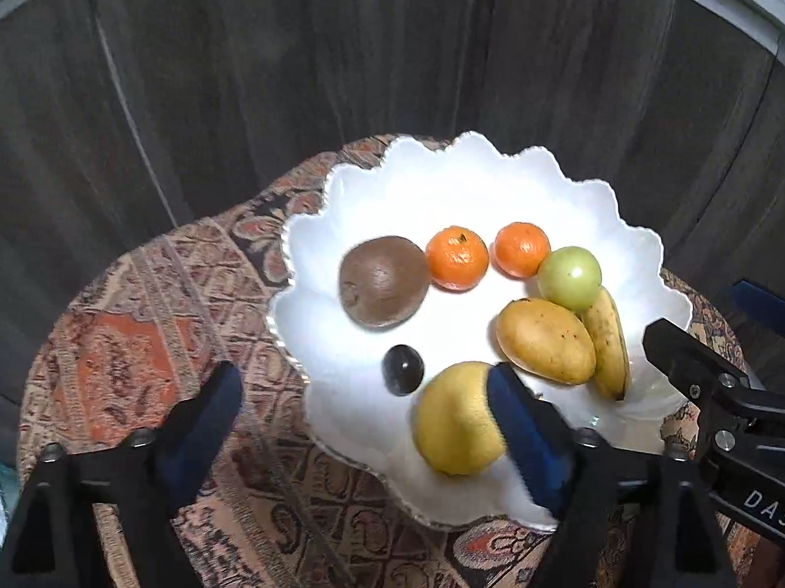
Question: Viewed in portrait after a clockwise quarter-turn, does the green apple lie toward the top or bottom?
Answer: bottom

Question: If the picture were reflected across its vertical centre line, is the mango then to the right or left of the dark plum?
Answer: left

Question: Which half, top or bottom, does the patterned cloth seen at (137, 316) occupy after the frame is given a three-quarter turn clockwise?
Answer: bottom

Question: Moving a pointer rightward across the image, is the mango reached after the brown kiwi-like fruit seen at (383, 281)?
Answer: yes

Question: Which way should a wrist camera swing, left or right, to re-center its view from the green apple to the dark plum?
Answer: left

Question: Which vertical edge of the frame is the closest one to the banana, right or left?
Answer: right

